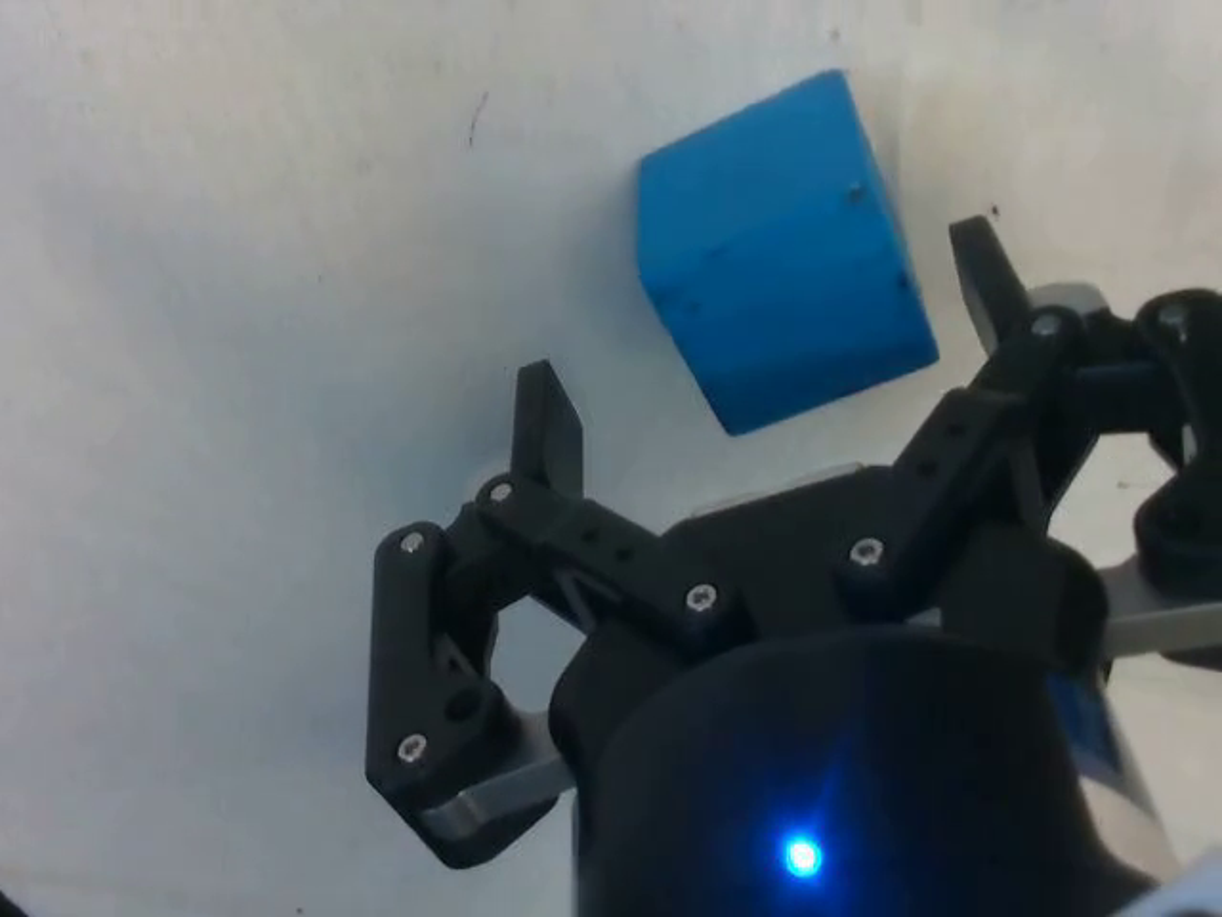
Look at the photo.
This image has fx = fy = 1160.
Teleop here, how wide is the cube so I can set the jaws?
A: 50 mm B: 12 mm C: 6 mm D: 25 mm
A

